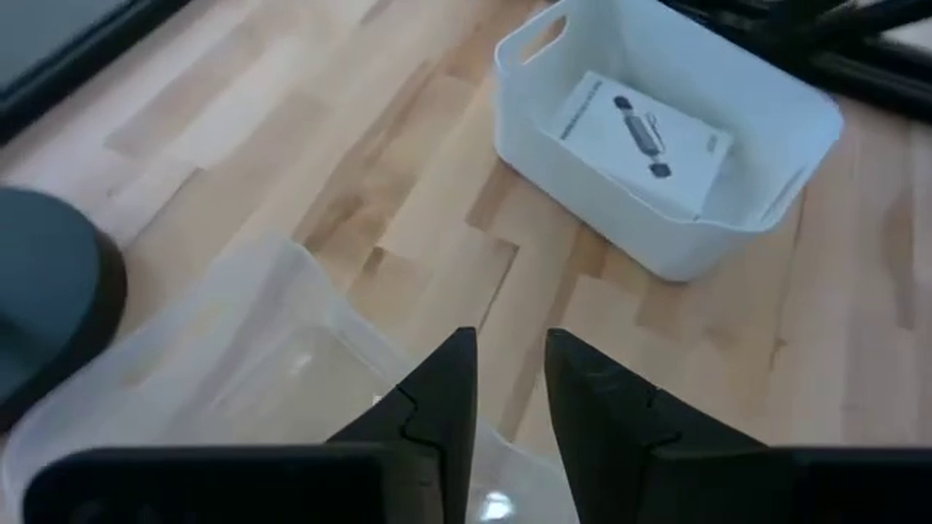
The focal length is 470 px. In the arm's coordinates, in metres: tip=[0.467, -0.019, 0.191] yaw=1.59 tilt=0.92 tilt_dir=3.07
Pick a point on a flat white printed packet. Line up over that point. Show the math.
Flat white printed packet: pixel (641, 139)
Going straight down, the gripper lands at: (450, 472)
Offset right in the image ~ 0.126 m
Offset up in the image ~ 0.214 m
Image right, in the arm's axes = (cos(yaw), sin(yaw)) = (cos(1.59), sin(1.59)) = (-0.019, 1.000)
Image up, in the arm's axes = (-sin(yaw), cos(yaw)) = (-1.000, -0.019)
Move = offset right * image right + offset up * image up = 0.126 * (-0.019, 1.000) + 0.214 * (-1.000, -0.019) = (-0.216, 0.122) m
New position = tip + move = (0.467, -0.019) + (-0.216, 0.122) = (0.251, 0.103) m
Length of the move = sqrt((-0.216)**2 + 0.122**2) = 0.248 m
Lined up already (within 0.02 m)? 0.248 >= 0.02, so no
